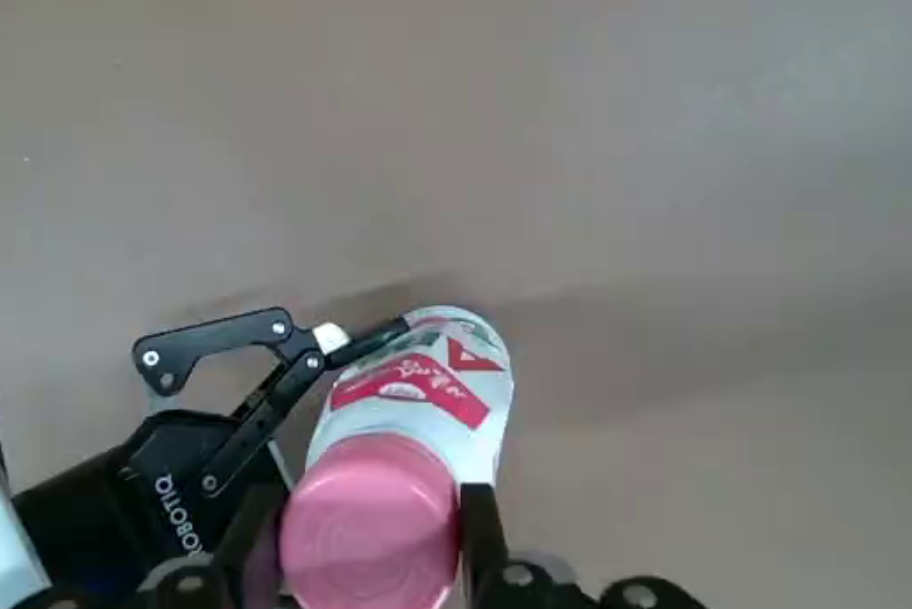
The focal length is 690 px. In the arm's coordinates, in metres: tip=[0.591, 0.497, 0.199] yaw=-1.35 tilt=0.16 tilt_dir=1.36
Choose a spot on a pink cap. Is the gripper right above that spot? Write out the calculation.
Pink cap: at (369, 533)
Where the gripper would land: (375, 510)
Gap right in the picture: about 0.003 m
Gap up in the picture: about 0.002 m
Picture right, in the arm's axes = (cos(yaw), sin(yaw)) = (cos(-1.35), sin(-1.35)) = (0.219, -0.976)
Picture up, in the arm's axes = (-sin(yaw), cos(yaw)) = (0.976, 0.219)
Move = gap right * picture right + gap up * picture up = 0.003 * (0.219, -0.976) + 0.002 * (0.976, 0.219) = (0.003, -0.002) m
Goal = tip + move = (0.591, 0.497) + (0.003, -0.002) = (0.594, 0.495) m
Distance to move = sqrt(0.003^2 + (-0.002)^2) = 0.004 m
Lined up (within 0.02 m)? 0.004 < 0.02, so yes
